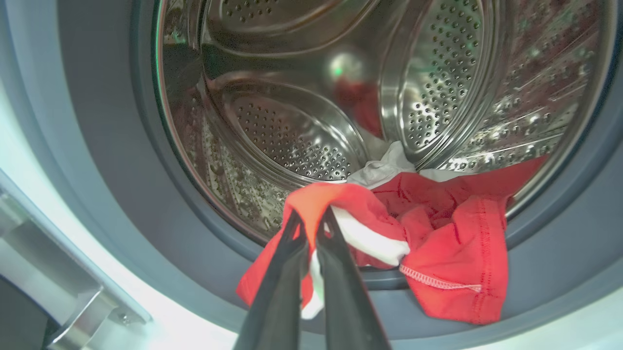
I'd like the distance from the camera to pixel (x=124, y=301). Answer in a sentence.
Judging by eye, pixel (x=124, y=301) is 16.5 centimeters from the camera.
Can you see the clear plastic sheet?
no
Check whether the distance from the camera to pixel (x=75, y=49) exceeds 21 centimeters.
no
